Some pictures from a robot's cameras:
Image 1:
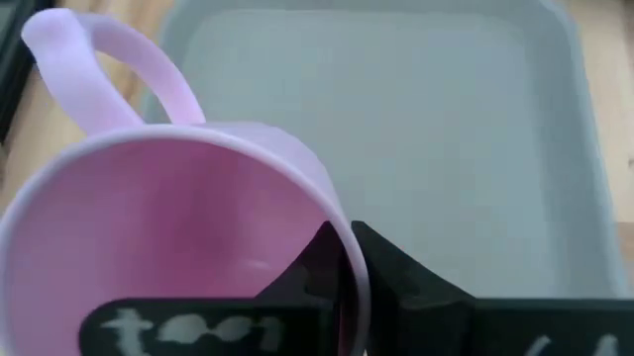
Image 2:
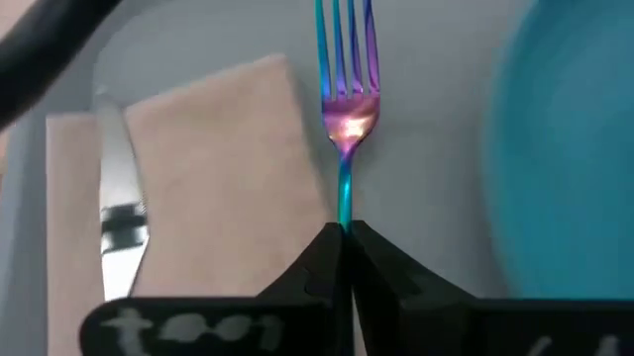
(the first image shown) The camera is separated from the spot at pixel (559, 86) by 25.8 cm.
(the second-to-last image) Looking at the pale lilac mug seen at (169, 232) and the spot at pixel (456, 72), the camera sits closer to the pale lilac mug seen at (169, 232).
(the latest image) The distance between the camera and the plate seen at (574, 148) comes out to 12.1 cm.
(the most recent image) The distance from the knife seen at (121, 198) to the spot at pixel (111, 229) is 1.4 cm.
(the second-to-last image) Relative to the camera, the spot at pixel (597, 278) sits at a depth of 21.3 cm.
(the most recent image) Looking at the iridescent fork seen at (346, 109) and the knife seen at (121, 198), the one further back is the knife.
